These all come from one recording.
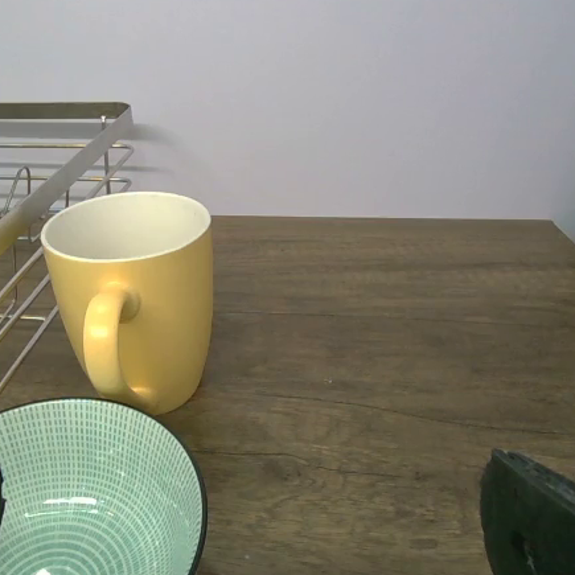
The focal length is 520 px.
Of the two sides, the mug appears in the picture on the left.
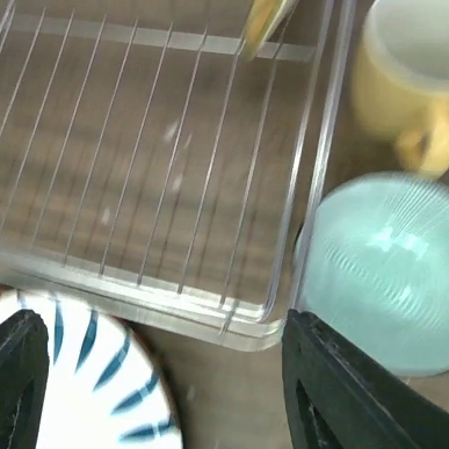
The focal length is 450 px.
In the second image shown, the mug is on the right.
